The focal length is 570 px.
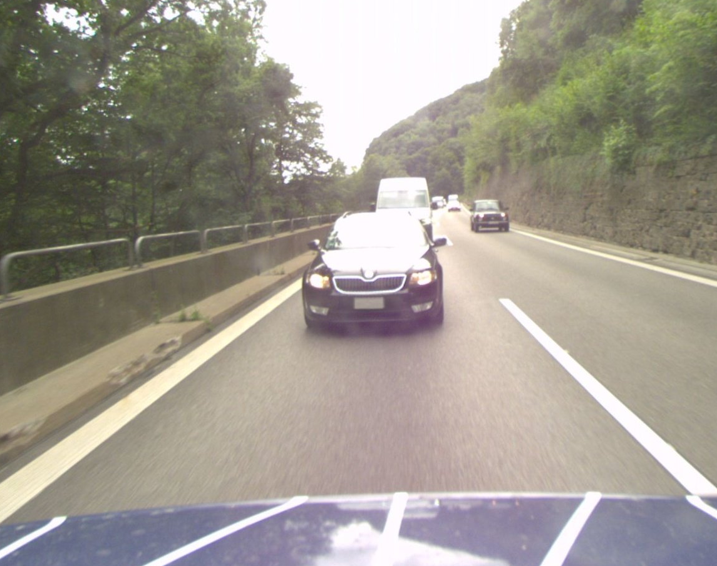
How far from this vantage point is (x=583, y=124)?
881 inches

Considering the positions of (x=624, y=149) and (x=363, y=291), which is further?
(x=624, y=149)

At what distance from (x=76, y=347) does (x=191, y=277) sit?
3.06m

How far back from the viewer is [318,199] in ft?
171

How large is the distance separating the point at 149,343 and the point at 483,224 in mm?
24388

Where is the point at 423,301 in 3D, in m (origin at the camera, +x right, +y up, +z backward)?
(0.96, -0.24, -8.15)

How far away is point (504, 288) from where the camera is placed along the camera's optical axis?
10553 millimetres

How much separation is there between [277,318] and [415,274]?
2.21m

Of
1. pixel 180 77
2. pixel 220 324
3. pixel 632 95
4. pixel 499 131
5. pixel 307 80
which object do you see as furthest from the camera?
pixel 307 80

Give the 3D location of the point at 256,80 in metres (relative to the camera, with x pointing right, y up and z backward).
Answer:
(-4.93, 10.00, -27.51)

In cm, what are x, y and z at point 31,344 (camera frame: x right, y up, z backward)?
(-281, -50, -532)

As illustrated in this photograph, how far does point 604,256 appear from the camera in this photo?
15.1 meters

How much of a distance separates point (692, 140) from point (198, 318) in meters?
11.4

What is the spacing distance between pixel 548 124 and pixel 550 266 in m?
16.9

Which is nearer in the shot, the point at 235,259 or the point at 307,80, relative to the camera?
the point at 235,259

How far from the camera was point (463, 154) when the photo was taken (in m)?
58.5

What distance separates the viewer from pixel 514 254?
16.6m

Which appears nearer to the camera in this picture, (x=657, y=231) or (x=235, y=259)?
(x=235, y=259)

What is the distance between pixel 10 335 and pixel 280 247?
986cm

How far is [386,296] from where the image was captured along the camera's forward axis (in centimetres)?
792

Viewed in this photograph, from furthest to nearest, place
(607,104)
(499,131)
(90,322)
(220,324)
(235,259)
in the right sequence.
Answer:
(499,131) → (607,104) → (235,259) → (220,324) → (90,322)

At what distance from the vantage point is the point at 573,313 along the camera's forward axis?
26.7 feet

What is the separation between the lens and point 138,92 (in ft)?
71.3
